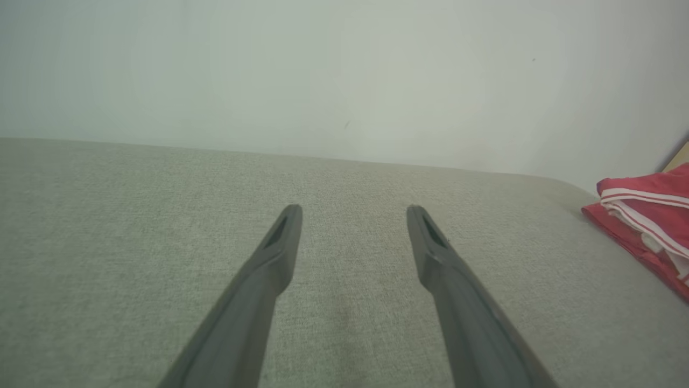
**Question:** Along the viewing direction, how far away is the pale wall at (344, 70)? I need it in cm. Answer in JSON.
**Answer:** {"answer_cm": 45.6}

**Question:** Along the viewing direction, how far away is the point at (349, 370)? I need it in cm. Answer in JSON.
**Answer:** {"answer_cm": 12.9}

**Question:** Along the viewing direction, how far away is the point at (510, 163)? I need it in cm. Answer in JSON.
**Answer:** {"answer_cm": 70.3}

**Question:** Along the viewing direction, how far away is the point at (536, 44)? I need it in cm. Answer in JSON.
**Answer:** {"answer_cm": 52.9}

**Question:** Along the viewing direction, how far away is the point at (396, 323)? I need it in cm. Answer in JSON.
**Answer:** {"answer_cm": 15.7}

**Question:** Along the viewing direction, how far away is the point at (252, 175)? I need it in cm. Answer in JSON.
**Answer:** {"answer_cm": 26.0}

